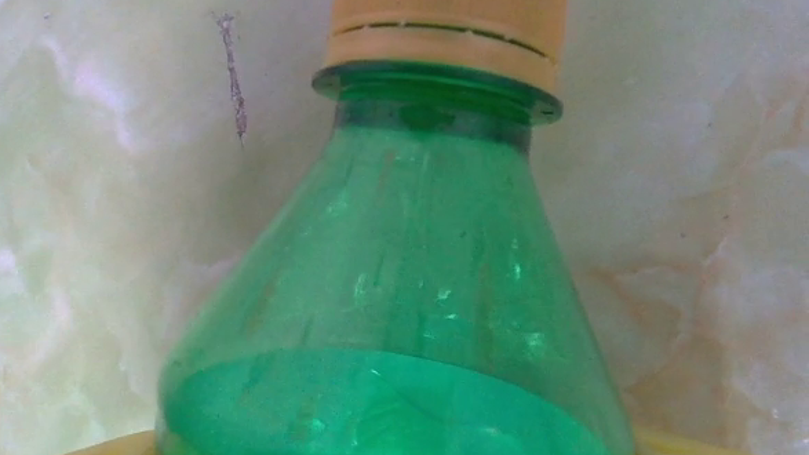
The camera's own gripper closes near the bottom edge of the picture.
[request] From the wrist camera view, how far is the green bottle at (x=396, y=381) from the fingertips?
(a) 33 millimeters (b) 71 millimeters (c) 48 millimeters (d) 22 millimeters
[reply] c
